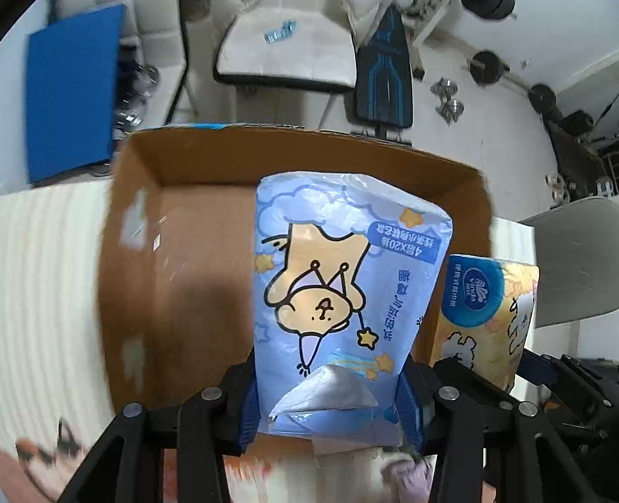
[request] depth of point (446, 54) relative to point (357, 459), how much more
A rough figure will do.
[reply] 1.08 m more distance.
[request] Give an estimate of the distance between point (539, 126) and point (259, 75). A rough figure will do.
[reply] That's roughly 2.29 m.
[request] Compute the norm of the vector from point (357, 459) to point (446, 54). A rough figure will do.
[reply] About 2.06 m.
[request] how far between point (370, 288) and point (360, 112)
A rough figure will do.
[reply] Just about 1.12 m.
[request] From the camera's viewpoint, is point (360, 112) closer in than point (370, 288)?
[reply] no
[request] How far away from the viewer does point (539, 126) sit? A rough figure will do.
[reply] 1.53 m or so.
